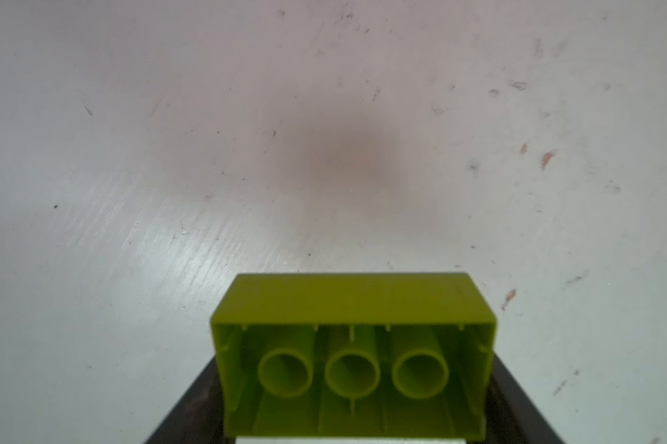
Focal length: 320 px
The maximum extent of the green brick is roughly 6.0 centimetres.
Measured from the camera, the green brick is 7.5 centimetres away.
